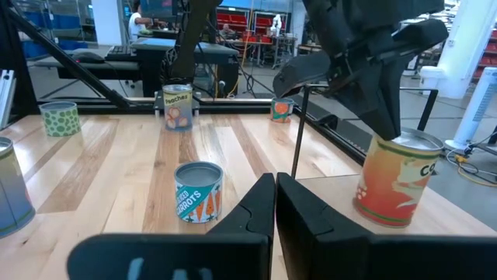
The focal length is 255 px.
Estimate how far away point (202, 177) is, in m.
0.335
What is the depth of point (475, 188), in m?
2.021
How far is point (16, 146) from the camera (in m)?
0.465
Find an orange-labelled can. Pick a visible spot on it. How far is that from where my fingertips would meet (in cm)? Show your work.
Where the fingertips would meet: at (276, 185), depth ≈ 10.9 cm
Orange-labelled can: at (396, 187), depth ≈ 27.1 cm
Forward = object depth - fingertip depth = 27.1 - 10.9 = 16.2 cm
Right of the fingertips ≈ 14.5 cm
Down from the fingertips ≈ 3.0 cm
Distance = sqrt(forward^2 + right^2 + down^2) = sqrt(16.2^2 + 14.5^2 + 3.0^2) = 21.9 cm
